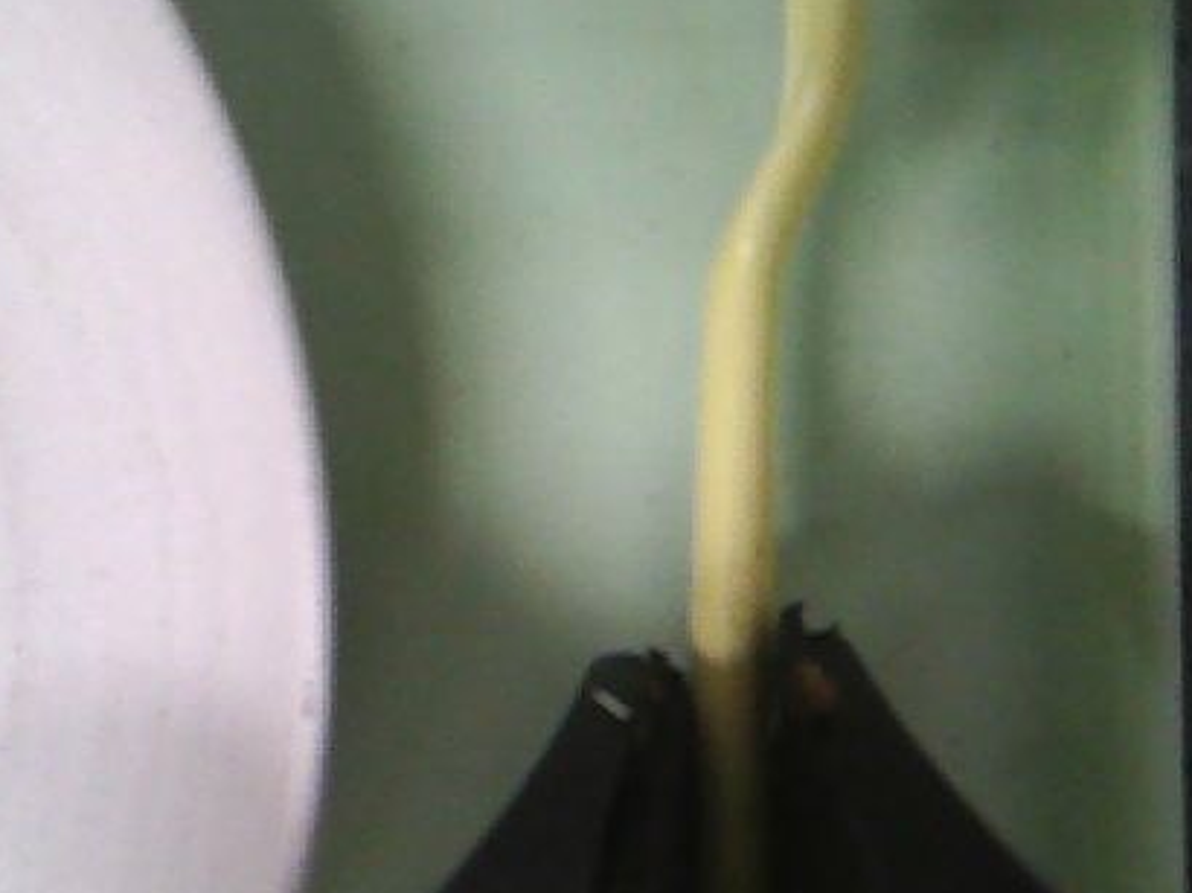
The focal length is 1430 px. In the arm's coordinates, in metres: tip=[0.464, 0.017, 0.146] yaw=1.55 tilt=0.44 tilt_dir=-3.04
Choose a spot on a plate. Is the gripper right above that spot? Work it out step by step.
Plate: at (53, 612)
Going straight down, the gripper lands at: (736, 761)
Error right in the picture ~ -0.068 m
Error up in the picture ~ 0.011 m
Picture right, in the arm's axes = (cos(yaw), sin(yaw)) = (cos(1.55), sin(1.55)) = (0.021, 1.000)
Picture up, in the arm's axes = (-sin(yaw), cos(yaw)) = (-1.000, 0.021)
Move = error right * picture right + error up * picture up = -0.068 * (0.021, 1.000) + 0.011 * (-1.000, 0.021) = (-0.012, -0.068) m
Target = tip + move = (0.464, 0.017) + (-0.012, -0.068) = (0.452, -0.051) m
Distance to move = sqrt((-0.012)**2 + (-0.068)**2) = 0.069 m
Lined up (within 0.02 m)? 0.069 >= 0.02, so no
